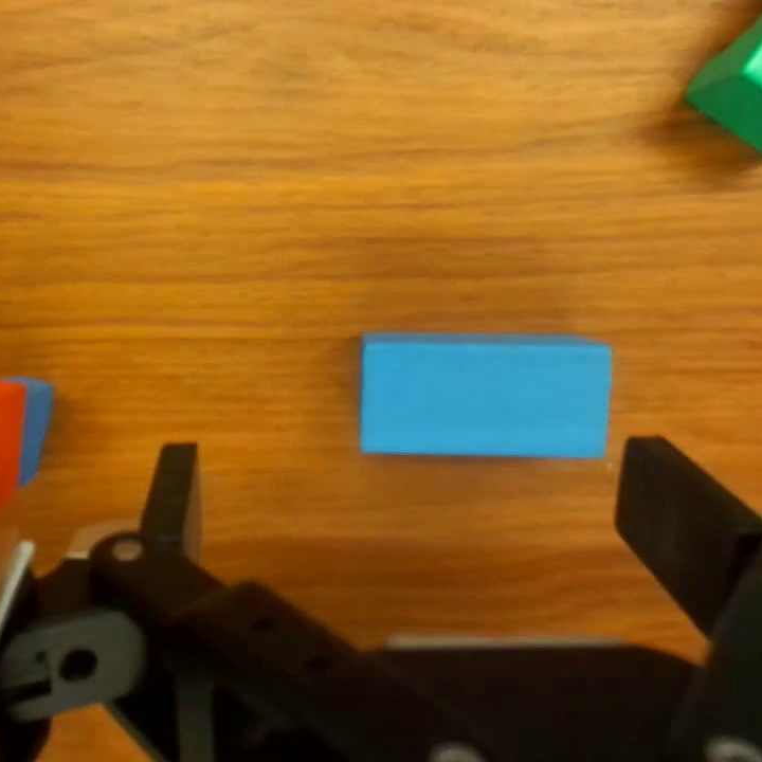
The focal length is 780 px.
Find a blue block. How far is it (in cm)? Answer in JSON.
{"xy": [467, 393], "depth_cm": 19.0}
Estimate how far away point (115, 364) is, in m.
0.239
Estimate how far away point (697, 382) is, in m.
0.226
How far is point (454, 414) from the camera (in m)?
0.192
